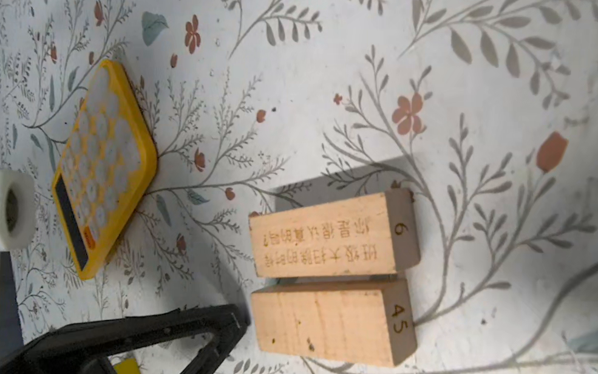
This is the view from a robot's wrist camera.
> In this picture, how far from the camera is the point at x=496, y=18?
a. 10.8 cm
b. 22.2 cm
a.
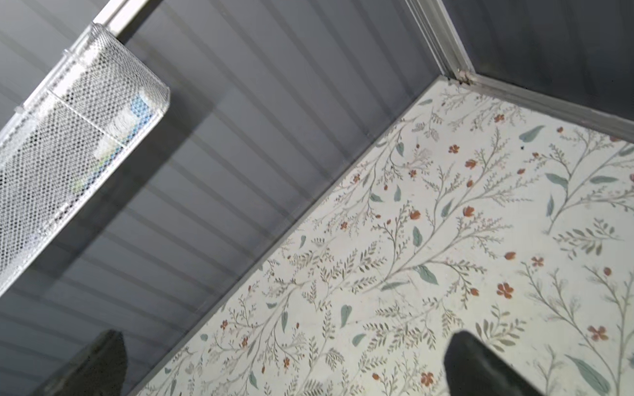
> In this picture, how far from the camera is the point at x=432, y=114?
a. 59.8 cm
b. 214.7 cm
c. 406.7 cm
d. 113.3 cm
a.
